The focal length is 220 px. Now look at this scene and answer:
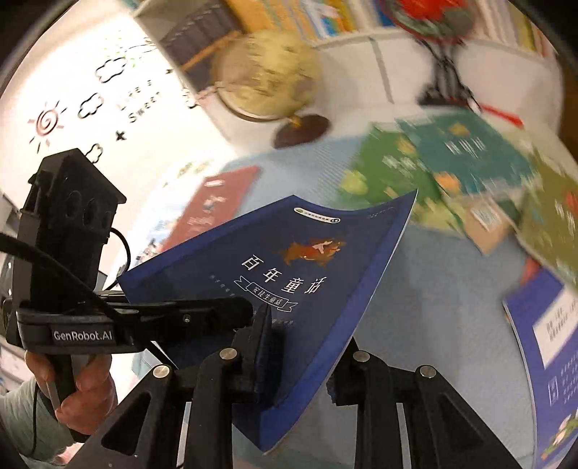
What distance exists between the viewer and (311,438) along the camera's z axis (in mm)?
155

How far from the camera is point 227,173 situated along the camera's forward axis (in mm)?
484

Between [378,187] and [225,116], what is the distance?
0.551 m

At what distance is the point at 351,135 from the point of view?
377 mm

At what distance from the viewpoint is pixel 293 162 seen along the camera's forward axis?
394 mm

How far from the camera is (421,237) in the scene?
0.212m

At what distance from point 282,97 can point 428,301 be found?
38.5 cm

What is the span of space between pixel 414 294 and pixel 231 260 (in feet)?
0.554

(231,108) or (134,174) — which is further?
(134,174)

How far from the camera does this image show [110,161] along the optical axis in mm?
1036

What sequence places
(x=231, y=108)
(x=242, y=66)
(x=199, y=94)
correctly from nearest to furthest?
(x=242, y=66)
(x=231, y=108)
(x=199, y=94)

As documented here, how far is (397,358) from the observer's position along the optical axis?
0.165 meters

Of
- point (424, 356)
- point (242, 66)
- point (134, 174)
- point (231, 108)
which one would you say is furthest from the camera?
point (134, 174)

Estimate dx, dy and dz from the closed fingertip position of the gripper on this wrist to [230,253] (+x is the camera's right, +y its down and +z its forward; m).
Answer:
(-0.053, -0.039, 0.057)

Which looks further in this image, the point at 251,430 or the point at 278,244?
the point at 278,244

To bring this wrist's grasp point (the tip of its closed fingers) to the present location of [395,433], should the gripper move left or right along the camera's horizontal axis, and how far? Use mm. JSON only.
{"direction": "right", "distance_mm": 27}

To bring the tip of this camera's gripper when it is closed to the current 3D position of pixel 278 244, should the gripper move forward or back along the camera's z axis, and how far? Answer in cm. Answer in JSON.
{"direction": "forward", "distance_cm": 6.6}

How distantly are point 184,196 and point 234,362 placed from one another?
598mm

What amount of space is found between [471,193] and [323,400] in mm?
281

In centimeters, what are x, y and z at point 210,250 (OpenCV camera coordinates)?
(-7.1, -0.5, 18.7)

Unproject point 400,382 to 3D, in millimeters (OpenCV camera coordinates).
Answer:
(40, 46, 65)

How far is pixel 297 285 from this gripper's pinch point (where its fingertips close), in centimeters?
2.7

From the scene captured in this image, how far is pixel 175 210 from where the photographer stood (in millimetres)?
536

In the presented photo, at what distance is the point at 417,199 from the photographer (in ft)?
0.762

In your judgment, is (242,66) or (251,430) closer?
(251,430)

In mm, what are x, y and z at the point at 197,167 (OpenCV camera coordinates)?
(-310, -289, 653)

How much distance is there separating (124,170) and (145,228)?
40.71 inches
